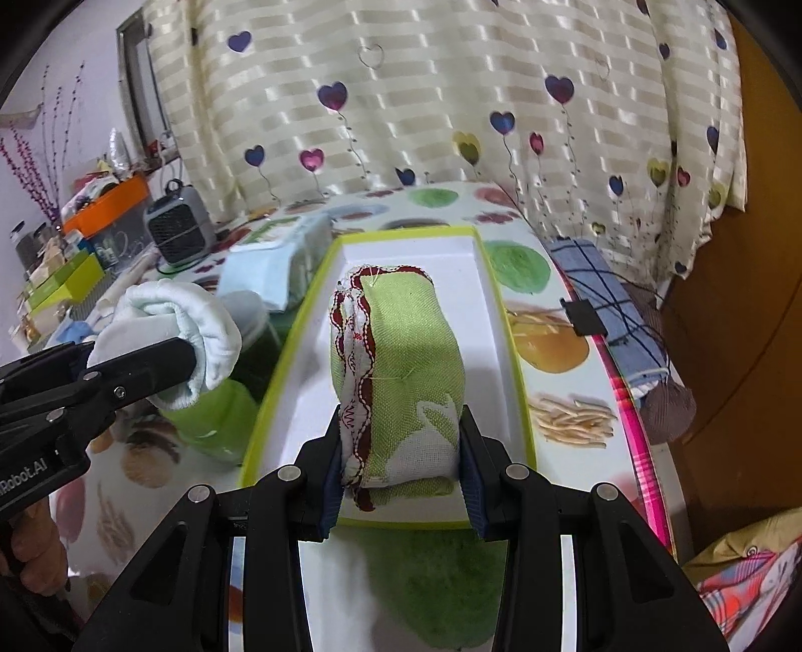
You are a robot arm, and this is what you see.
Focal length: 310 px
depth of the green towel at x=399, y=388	10.3 centimetres
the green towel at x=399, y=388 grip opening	4.7 centimetres
